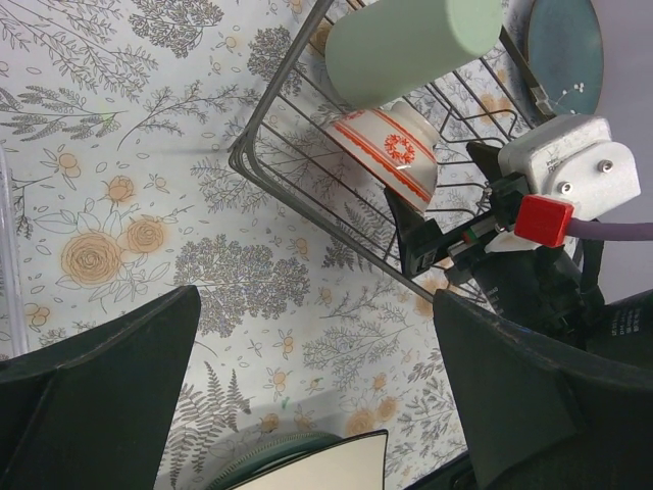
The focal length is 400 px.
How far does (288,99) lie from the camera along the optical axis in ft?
1.22

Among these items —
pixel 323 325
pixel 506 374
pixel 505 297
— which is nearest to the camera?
pixel 506 374

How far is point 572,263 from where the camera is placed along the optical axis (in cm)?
24.5

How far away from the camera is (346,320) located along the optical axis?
428 mm

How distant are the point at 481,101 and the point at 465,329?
47.4 centimetres

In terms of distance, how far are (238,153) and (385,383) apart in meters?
0.30

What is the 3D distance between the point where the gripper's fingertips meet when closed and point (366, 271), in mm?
292

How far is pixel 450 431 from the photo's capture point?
53.8 cm

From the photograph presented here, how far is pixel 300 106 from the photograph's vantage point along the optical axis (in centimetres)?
37.9

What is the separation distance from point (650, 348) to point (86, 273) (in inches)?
13.43

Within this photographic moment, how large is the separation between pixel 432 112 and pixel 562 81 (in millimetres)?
290

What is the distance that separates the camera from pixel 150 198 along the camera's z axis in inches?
12.35

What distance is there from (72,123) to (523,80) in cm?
56.6

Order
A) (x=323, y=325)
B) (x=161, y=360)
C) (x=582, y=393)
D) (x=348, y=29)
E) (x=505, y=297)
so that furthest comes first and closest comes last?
(x=323, y=325)
(x=348, y=29)
(x=505, y=297)
(x=161, y=360)
(x=582, y=393)

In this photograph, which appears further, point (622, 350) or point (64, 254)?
point (64, 254)

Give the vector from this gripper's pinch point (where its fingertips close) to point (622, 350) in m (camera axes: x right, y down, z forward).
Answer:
(0.147, 0.031, 0.040)

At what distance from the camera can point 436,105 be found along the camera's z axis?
1.563 feet

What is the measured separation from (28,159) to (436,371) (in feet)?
1.57

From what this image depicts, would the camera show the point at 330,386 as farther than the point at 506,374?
Yes

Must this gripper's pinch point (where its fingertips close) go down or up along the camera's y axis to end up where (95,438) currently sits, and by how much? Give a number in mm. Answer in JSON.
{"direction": "down", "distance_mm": 21}

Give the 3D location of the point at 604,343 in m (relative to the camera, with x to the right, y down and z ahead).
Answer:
(0.146, 0.048, 0.202)

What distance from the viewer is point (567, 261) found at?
0.798ft

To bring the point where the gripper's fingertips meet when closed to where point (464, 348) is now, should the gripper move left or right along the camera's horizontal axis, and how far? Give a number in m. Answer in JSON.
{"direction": "right", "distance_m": 0.044}

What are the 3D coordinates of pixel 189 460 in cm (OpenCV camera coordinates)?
(-11.3, 18.5, 34.6)

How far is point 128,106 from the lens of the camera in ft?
0.99

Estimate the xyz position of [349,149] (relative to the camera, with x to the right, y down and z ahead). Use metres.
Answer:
(0.024, -0.076, 0.307)

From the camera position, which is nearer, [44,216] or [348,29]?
[44,216]
